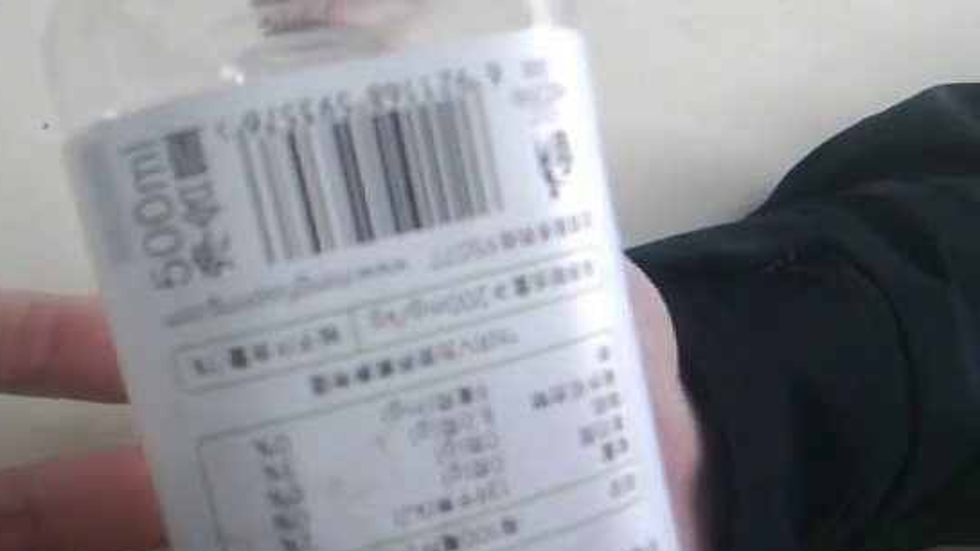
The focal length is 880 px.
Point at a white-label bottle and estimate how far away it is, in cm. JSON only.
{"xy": [346, 215], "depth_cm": 7.9}
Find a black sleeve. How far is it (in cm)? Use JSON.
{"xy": [826, 314], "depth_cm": 19.9}
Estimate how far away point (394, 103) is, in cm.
7.8
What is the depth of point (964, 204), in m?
0.21
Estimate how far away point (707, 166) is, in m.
0.32
